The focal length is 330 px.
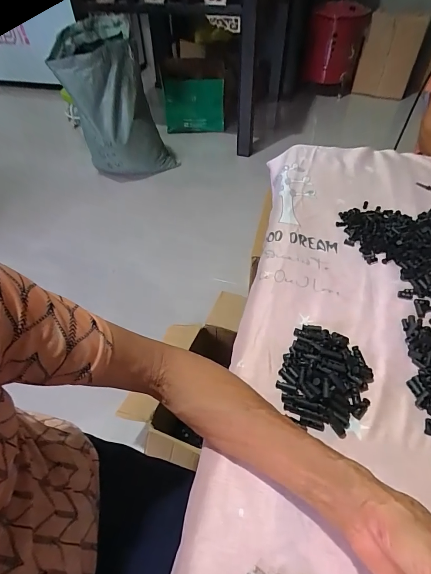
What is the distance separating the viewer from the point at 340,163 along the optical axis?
2.414 ft

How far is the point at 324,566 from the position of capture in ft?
0.902

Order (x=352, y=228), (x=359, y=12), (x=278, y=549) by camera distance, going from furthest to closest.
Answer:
(x=359, y=12) → (x=352, y=228) → (x=278, y=549)

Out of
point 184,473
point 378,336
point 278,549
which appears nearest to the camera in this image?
point 278,549

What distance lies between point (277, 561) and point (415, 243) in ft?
1.548

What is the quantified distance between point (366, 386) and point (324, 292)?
0.480ft

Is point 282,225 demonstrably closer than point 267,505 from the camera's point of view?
No

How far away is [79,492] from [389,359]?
1.326 ft

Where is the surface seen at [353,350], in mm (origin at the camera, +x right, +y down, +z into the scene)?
(171, 78, 405)

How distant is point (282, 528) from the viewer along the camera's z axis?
29.3cm

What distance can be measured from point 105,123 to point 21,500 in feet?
4.639

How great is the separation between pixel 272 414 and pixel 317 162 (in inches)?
24.71

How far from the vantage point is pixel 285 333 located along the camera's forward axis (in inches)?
16.88

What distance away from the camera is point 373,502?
0.236 metres

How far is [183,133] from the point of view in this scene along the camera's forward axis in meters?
1.956

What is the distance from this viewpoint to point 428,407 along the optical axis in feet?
1.170

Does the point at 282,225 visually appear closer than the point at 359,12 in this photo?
Yes

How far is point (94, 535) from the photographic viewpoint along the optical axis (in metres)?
0.387

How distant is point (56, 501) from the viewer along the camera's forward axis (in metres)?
0.355

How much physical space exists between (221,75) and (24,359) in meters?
2.063

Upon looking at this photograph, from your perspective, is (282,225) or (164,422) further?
(164,422)

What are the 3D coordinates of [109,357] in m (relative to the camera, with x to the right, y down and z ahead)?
(-0.102, 0.067, 0.313)

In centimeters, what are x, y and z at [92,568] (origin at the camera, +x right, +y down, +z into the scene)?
(-14.0, 32.1, 37.2)
